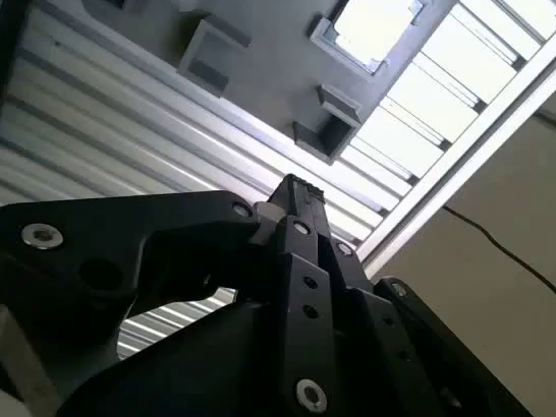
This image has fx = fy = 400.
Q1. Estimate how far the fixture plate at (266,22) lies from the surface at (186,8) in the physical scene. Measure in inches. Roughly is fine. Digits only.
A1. 5

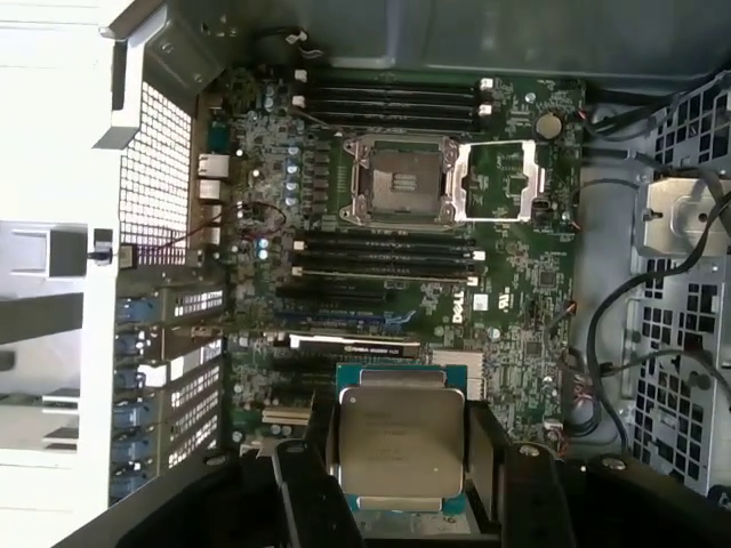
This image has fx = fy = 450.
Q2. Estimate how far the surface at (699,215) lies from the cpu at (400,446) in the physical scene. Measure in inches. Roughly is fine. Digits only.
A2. 10

